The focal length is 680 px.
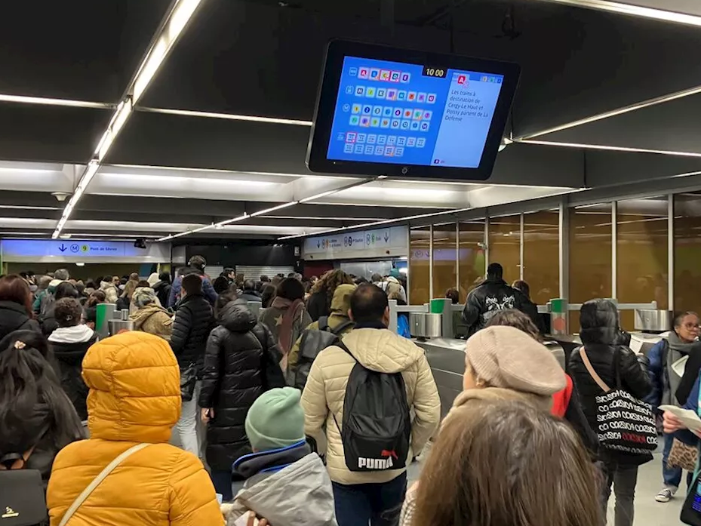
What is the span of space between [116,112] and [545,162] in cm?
504

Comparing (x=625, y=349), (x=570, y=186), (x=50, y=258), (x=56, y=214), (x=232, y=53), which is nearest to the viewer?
(x=625, y=349)

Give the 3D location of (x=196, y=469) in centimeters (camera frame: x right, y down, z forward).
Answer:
(-46, 61, 202)

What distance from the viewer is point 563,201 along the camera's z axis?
32.2ft

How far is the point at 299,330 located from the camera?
5.94 metres

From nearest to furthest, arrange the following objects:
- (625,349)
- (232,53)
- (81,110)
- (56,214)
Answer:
(625,349), (232,53), (81,110), (56,214)

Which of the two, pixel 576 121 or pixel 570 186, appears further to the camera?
pixel 570 186

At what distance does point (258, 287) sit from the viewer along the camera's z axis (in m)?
12.8

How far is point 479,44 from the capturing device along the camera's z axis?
467 cm

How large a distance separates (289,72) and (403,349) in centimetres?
214

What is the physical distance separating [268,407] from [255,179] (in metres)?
6.57

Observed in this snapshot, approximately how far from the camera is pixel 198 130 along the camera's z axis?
19.1ft

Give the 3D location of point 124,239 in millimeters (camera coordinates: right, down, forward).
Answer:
(-6896, -713, 20818)

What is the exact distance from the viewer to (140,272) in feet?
75.3

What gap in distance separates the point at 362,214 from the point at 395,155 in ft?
27.2

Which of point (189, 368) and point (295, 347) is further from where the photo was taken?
point (189, 368)

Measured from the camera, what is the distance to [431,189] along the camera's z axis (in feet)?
32.9

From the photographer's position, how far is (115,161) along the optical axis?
19.0ft

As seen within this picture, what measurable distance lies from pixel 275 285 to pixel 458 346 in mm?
2113

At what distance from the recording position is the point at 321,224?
14630 millimetres

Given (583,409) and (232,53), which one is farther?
(232,53)

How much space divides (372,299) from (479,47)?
92.3 inches

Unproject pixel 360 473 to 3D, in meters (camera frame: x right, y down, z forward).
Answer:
(0.04, 0.94, 3.02)
